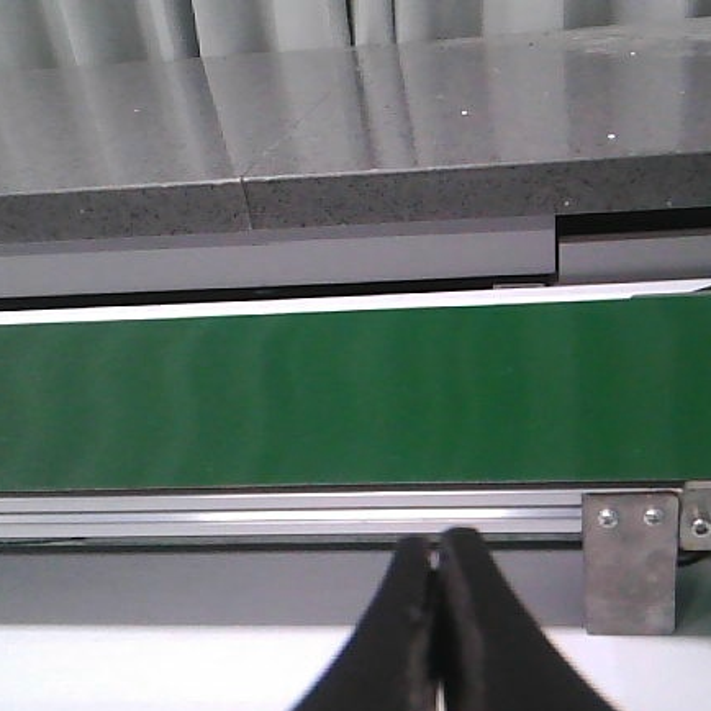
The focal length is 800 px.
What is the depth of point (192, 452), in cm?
33.2
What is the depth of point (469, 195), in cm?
57.2
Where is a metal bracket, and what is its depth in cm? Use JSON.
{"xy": [629, 528], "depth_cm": 29.4}
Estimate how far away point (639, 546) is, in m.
0.30
